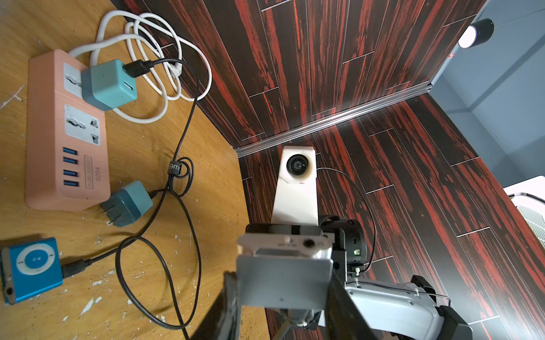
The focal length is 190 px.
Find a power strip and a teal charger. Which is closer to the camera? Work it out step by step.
Power strip: at (67, 150), depth ≈ 18.5 cm
Teal charger: at (108, 86), depth ≈ 21.5 cm
Comparison: 18.5 < 21.5
Closer to the camera: power strip
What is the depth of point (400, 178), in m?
0.768
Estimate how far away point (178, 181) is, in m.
0.389
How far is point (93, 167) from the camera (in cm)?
20.4
